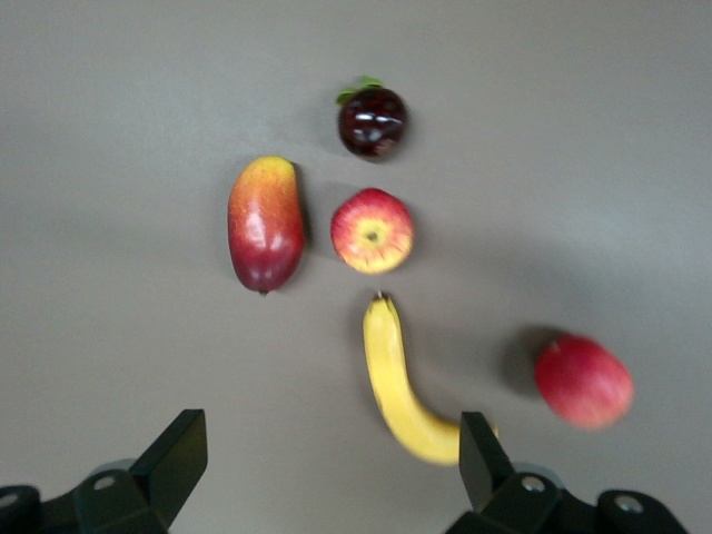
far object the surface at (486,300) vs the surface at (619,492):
surface at (486,300)
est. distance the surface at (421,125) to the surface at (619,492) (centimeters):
35
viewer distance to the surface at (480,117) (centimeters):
40
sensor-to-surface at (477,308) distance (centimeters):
43
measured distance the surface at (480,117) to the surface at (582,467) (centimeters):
38
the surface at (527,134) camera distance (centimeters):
40
